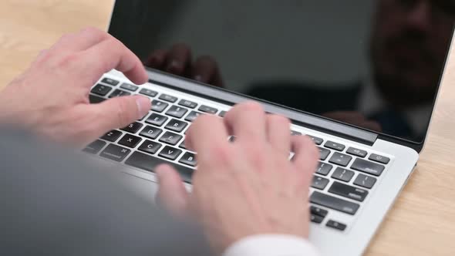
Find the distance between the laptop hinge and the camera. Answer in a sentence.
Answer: Looking through the camera, the laptop hinge is about 980 mm away.
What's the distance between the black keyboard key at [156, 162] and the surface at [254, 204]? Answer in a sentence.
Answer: The distance of the black keyboard key at [156, 162] from the surface at [254, 204] is about 194 mm.
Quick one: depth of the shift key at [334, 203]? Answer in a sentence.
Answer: The distance from the camera to the shift key at [334, 203] is 864 mm.
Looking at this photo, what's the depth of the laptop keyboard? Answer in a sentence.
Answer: Measured from the camera, the laptop keyboard is 932 mm away.
